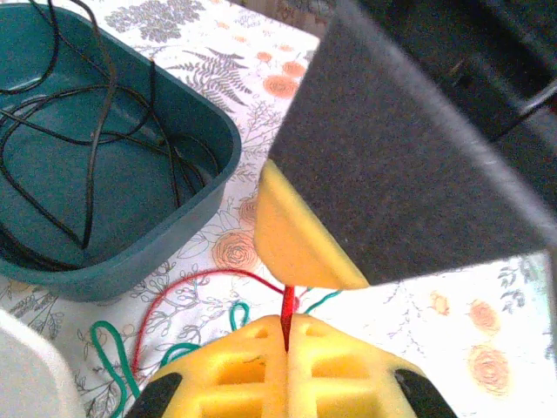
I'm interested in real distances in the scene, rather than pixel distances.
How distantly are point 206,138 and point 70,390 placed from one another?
18.6 cm

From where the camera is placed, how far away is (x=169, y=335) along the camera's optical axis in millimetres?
216

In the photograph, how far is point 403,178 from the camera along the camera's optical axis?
60mm

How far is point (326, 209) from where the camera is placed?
7.0cm

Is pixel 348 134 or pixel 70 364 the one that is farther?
pixel 70 364

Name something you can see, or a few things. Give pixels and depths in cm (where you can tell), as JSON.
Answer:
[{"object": "red cable", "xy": [202, 273]}, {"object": "black cable", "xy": [88, 157]}, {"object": "teal bowl", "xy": [218, 140], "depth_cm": 25.7}]

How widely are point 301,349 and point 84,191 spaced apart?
0.812 feet

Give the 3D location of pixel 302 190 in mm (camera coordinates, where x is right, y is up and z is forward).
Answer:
(4, 4, 71)

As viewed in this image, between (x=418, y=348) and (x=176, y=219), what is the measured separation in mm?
191

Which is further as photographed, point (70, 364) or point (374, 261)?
point (70, 364)

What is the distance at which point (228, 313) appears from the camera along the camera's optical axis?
0.758 ft

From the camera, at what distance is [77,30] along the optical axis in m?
0.280

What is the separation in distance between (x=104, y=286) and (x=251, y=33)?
37.2cm

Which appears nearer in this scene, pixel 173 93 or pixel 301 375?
pixel 301 375

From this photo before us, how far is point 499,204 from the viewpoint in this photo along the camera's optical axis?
2.10 inches

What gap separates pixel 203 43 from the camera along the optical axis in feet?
1.325

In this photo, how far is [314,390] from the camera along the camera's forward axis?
0.058 metres

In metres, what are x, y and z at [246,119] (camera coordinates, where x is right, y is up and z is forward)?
(-0.035, 0.091, 0.343)
